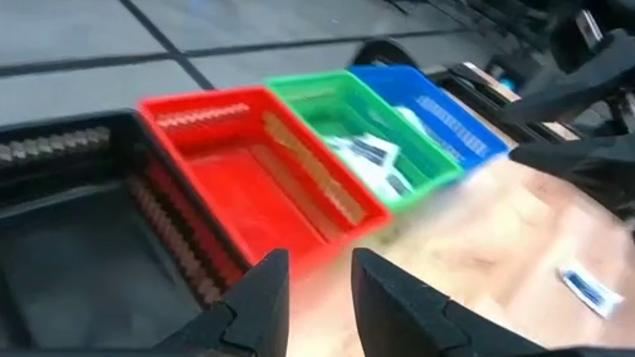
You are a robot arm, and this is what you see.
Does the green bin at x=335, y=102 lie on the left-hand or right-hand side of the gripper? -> Easy: right.
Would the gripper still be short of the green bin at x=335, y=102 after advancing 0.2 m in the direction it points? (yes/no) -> Yes
